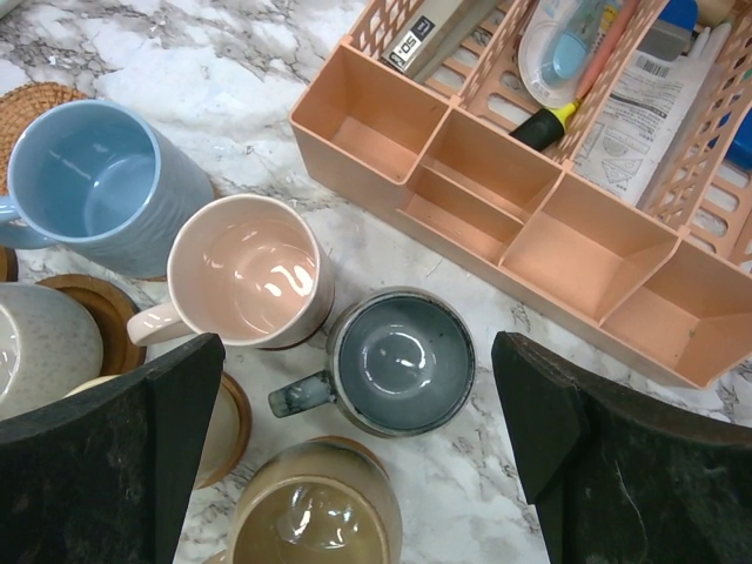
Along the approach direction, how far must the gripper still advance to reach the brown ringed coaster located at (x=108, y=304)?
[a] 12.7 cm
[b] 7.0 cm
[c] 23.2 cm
a
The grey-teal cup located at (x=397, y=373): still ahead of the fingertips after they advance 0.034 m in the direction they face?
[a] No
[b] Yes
b
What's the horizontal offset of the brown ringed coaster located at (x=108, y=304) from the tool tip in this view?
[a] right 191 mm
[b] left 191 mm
b
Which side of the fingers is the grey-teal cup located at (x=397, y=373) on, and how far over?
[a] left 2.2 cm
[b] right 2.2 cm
b
